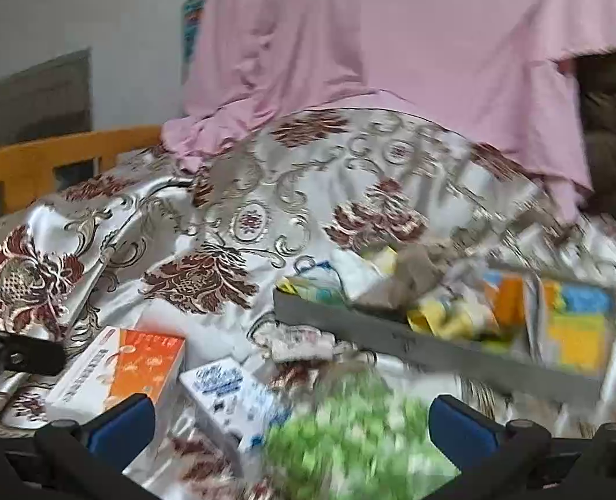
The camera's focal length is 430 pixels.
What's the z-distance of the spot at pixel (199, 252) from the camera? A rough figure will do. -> 57cm.
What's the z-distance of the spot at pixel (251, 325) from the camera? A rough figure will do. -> 47cm.
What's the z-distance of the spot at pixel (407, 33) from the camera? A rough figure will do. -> 102cm.
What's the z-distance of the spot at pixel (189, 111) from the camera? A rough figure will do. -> 125cm.
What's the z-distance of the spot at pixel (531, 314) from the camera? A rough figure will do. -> 33cm.
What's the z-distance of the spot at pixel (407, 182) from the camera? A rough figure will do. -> 69cm.
